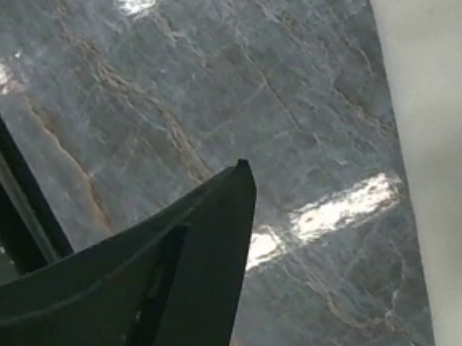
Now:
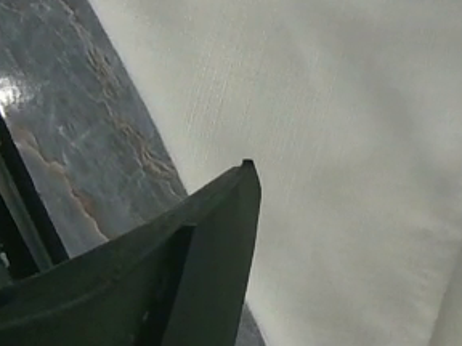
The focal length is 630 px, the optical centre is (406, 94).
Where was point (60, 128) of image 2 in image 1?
[17, 47]
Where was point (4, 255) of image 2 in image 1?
out of view
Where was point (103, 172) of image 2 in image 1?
[61, 88]
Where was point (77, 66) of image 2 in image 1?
out of view
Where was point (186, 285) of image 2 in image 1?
on the gripper
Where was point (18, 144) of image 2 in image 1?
out of view
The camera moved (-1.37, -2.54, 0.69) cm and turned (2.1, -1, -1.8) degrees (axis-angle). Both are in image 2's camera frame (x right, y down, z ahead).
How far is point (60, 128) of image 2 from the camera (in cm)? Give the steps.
In image 1: (17, 47)
Lens distortion: too large to triangulate
Depth ≈ 22.4 cm
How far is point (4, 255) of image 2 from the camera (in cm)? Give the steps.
In image 1: out of view, so can't triangulate
Depth ≈ 23.1 cm
